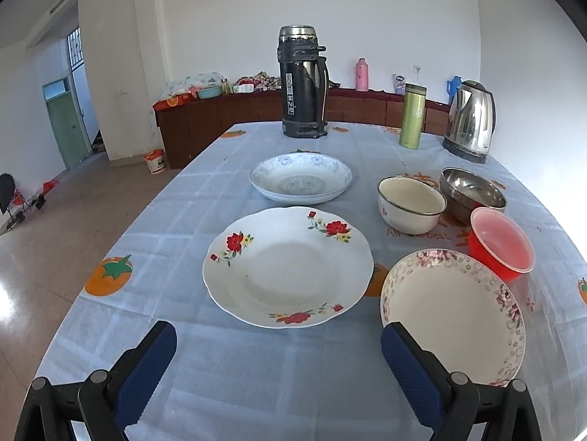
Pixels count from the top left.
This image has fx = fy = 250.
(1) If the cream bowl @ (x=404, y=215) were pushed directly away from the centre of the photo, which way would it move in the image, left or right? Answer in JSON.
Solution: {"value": "right"}
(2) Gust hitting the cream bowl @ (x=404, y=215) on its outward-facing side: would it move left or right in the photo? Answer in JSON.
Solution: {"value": "left"}
